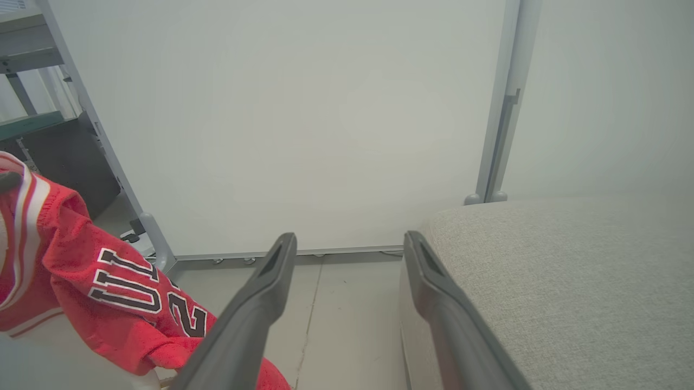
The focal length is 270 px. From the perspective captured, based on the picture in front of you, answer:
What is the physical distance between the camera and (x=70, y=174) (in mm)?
1236

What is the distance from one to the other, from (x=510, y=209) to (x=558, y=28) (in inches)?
17.67

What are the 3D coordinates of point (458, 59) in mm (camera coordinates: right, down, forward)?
(246, -349, 579)

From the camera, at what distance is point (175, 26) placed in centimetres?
54.6

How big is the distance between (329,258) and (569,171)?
0.756 meters

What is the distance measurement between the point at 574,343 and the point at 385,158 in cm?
55.1

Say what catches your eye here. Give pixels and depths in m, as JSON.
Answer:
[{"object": "white partition panel", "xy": [326, 125], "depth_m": 0.653}, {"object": "red clothing", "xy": [81, 271], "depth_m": 0.202}, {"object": "light-grey seat", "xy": [569, 281], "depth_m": 0.274}, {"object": "grey post", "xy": [501, 118], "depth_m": 0.646}]

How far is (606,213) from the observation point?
0.378m

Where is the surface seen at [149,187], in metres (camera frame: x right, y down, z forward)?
(-0.557, -0.085, 0.739)

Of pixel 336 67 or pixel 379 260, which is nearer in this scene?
pixel 336 67

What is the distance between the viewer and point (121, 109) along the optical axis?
0.631 meters

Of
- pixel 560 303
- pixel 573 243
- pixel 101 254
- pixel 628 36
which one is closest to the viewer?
pixel 101 254

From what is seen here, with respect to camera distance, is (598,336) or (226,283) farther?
(226,283)

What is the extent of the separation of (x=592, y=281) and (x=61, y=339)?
1173 mm

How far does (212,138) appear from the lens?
2.197 ft

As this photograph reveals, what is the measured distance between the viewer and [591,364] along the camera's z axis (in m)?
0.204

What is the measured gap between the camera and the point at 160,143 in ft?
2.213

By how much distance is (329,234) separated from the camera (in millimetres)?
820
